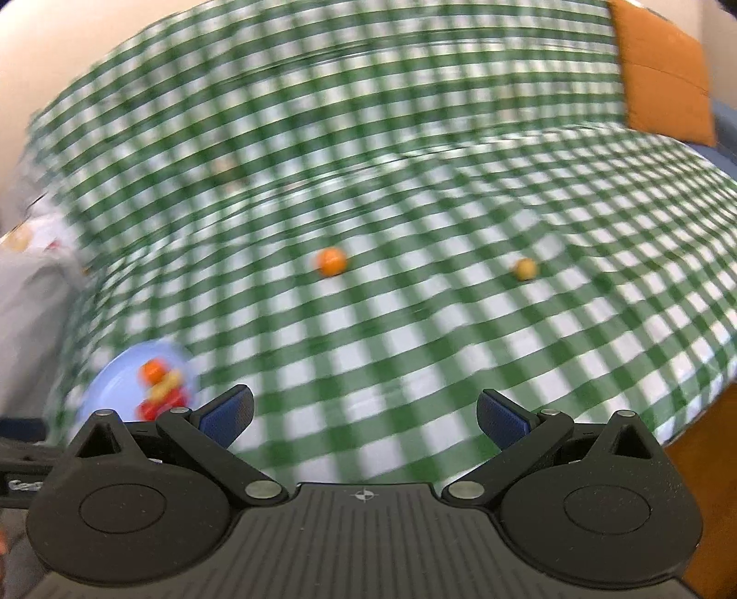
Would you need to subtract from the light blue plate at pixel x=119, y=390's x-coordinate to reach the centre's x? Return JSON. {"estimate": "no"}
Should the camera swing right or left to bring the light blue plate at pixel x=119, y=390 toward the centre of the view? Return JSON. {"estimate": "left"}
